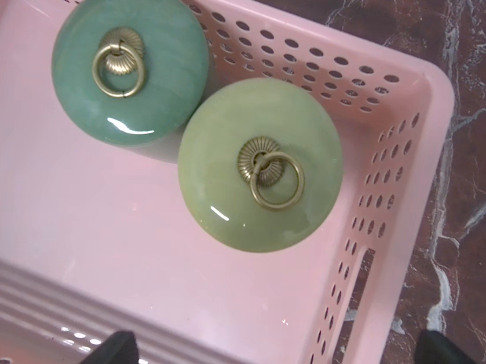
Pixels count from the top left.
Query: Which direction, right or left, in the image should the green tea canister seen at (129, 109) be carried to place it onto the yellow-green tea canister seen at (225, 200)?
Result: right
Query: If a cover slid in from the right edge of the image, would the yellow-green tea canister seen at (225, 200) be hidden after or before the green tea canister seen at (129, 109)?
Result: before
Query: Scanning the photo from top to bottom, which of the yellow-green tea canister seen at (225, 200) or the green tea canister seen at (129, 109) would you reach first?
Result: the green tea canister
